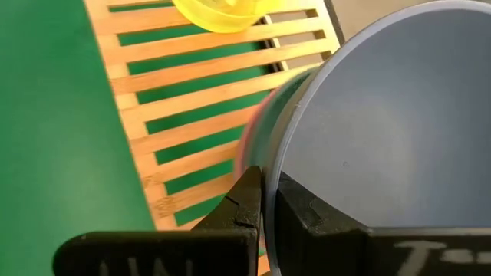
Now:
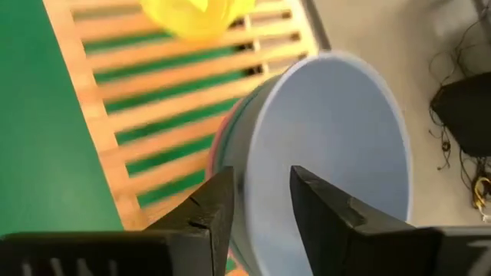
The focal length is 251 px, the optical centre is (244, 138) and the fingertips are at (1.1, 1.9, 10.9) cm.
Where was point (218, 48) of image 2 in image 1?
[242, 44]
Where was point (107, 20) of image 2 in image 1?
[139, 12]
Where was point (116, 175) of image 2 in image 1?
[145, 162]
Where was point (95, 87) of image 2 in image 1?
[128, 80]
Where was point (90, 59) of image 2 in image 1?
[125, 53]
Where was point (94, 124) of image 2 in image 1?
[127, 114]
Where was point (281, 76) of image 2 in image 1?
[322, 66]
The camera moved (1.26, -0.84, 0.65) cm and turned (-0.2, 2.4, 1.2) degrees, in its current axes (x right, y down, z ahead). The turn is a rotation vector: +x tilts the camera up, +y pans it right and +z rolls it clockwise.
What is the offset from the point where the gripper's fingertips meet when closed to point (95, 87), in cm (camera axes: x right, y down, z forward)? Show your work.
Match in image 1: (128, 80)
Lens distortion: small
With the camera's turn undone = (128, 80) rotated by (0.2, -2.4, -1.2) degrees = (114, 80)
Disparity in x = 114 - 95 = 19 px
Pixels from centre = 114 - 244 = -130 px
Depth = (focal length · move right - pixels from centre · move ahead) / disparity = (251 · 1.26 - (-130) · 0.65) / 19 = (316.26 - (-84.5)) / 19 = 400.76 / 19 = 21.1 cm
Right of the camera = (x - centre x) · depth / focal length = (95 - 244) · 21.1 / 251 = -12.5 cm
Down from the camera = (y - centre y) · depth / focal length = (87 - 138) · 21.1 / 251 = -4.3 cm
From the fingertips = (right, down, depth) - fingertips = (-12.5, -4.3, 21.1) - (1.1, 1.9, 10.9) = (-13.6, -6.2, 10.2) cm
Is that point where the fingertips would close? no
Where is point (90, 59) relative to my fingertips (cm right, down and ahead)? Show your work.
Match in image 1: (125, 53)
Lens distortion: small
With the camera's turn undone = (125, 53) rotated by (0.2, -2.4, -1.2) degrees = (110, 53)
Disparity in x = 110 - 90 = 20 px
Pixels from centre = 110 - 244 = -134 px
Depth = (focal length · move right - pixels from centre · move ahead) / disparity = (251 · 1.26 - (-134) · 0.65) / 20 = (316.26 - (-87.1)) / 20 = 403.36 / 20 = 20.2 cm
Right of the camera = (x - centre x) · depth / focal length = (90 - 244) · 20.2 / 251 = -12.4 cm
Down from the camera = (y - centre y) · depth / focal length = (59 - 138) · 20.2 / 251 = -6.4 cm
From the fingertips = (right, down, depth) - fingertips = (-12.4, -6.4, 20.2) - (1.1, 1.9, 10.9) = (-13.5, -8.3, 9.3) cm
Is that point where the fingertips would close? no
